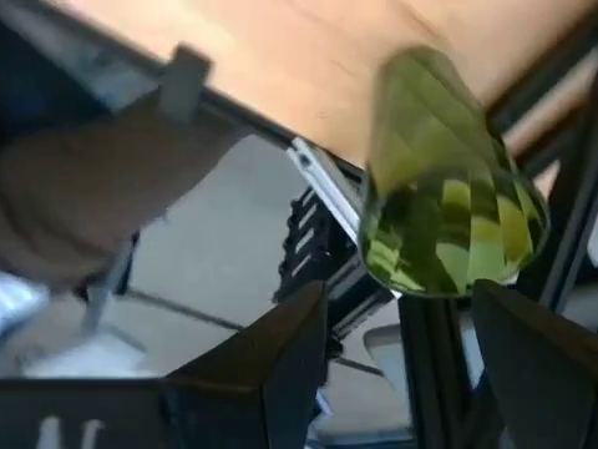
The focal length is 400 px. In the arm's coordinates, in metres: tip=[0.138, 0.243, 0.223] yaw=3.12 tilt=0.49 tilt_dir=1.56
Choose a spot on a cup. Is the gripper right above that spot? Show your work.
Cup: at (450, 187)
Spot straight below the gripper: above the image
Gap right in the image ≈ 0.032 m
Gap up in the image ≈ -0.031 m
Image right, in the arm's axes = (cos(yaw), sin(yaw)) = (cos(3.12), sin(3.12)) = (-1.000, 0.022)
Image up, in the arm's axes = (-sin(yaw), cos(yaw)) = (-0.022, -1.000)
Move = gap right × image right + gap up × image up = 0.032 × (-1.000, 0.022) + (-0.031) × (-0.022, -1.000) = (-0.031, 0.032) m
New position = tip + move = (0.138, 0.243) + (-0.031, 0.032) = (0.107, 0.275) m
Length of the move = √((-0.031)² + 0.032²) = 0.045 m
Lined up (within 0.02 m)? 0.045 ≥ 0.02, so no
